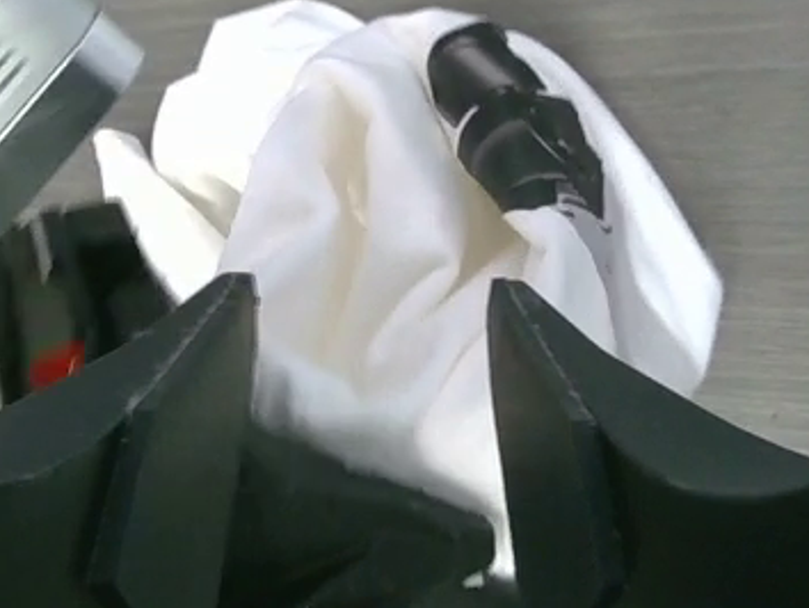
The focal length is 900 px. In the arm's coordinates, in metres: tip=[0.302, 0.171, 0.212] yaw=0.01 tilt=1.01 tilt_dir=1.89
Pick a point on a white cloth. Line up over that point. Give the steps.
White cloth: at (309, 172)
Going straight down, the gripper lands at: (605, 278)
Gap right in the picture ≈ -0.057 m
Gap up in the picture ≈ 0.030 m
Picture right, in the arm's axes = (cos(yaw), sin(yaw)) = (cos(0.01), sin(0.01)) = (1.000, 0.010)
Picture up, in the arm's axes = (-sin(yaw), cos(yaw)) = (-0.010, 1.000)
Move = gap right × picture right + gap up × picture up = -0.057 × (1.000, 0.010) + 0.030 × (-0.010, 1.000) = (-0.057, 0.029) m
Goal = tip + move = (0.302, 0.171) + (-0.057, 0.029) = (0.245, 0.200) m
Length of the move = √((-0.057)² + 0.029²) = 0.064 m
Lined up before the move (within 0.02 m)? 0.064 ≥ 0.02, so no
